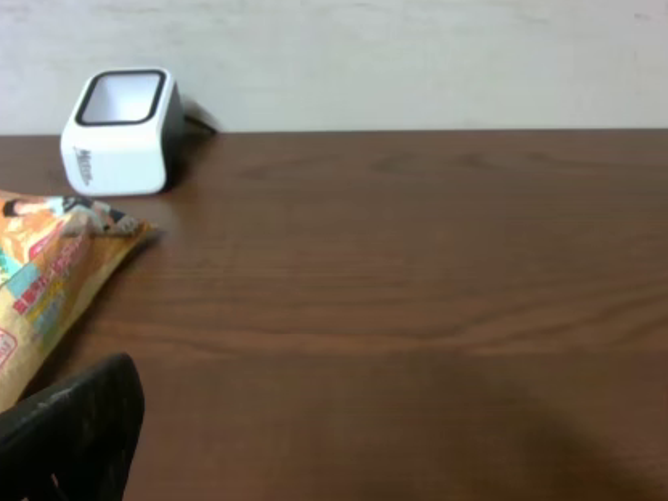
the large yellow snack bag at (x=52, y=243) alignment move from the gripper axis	22.1 cm to the left, 8.4 cm down
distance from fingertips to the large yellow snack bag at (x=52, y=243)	32.1 cm
